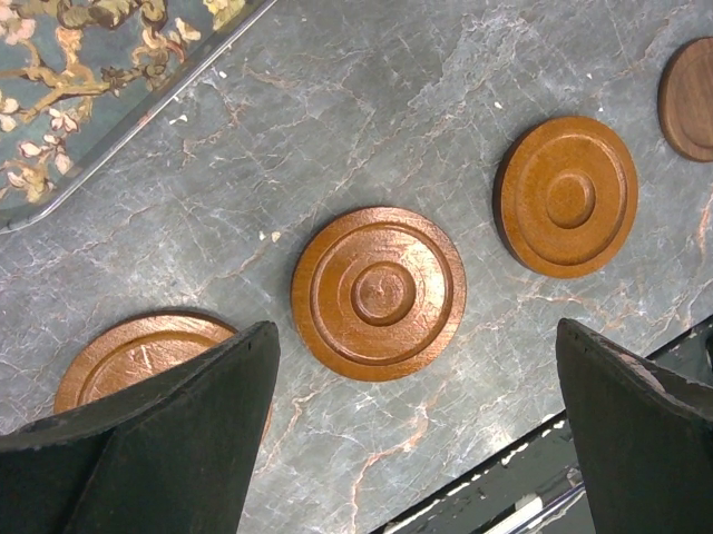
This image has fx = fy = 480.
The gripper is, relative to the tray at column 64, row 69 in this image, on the right.
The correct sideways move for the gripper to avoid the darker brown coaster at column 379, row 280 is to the right.
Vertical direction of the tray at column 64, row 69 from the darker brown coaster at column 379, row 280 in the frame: up
